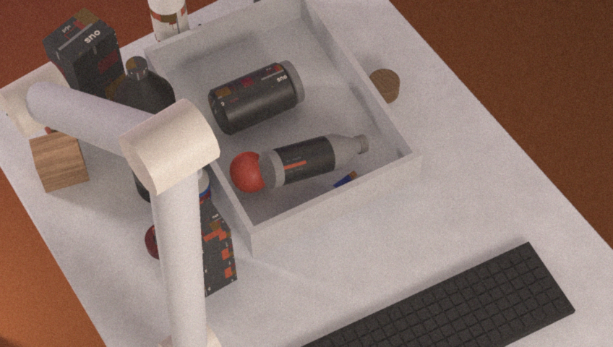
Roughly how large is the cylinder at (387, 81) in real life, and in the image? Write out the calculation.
True span ≈ 5.6 cm
Edges: (378, 69), (397, 96)
Span in pixels = √((397 - 378)² + (96 - 69)²) = 33 px
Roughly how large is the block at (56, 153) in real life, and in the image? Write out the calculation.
True span ≈ 9.1 cm
Edges: (51, 133), (66, 186)
Span in pixels = √((66 - 51)² + (186 - 133)²) = 55 px
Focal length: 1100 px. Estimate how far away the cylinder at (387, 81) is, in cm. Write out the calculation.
Distance from the camera = focal length × true span / span in pixels = 1100 × 5.6 / 33 = 186.7 cm
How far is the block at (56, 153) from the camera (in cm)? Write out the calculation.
Distance from the camera = focal length × true span / span in pixels = 1100 × 9.1 / 55 = 182.0 cm
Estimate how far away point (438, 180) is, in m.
1.775
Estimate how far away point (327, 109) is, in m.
1.847
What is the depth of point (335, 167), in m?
1.721
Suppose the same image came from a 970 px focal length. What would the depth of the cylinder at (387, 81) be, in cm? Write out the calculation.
Distance from the camera = focal length × true span / span in pixels = 970 × 5.6 / 33 = 164.6 cm
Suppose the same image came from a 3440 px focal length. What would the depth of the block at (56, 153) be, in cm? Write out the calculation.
Distance from the camera = focal length × true span / span in pixels = 3440 × 9.1 / 55 = 569.2 cm
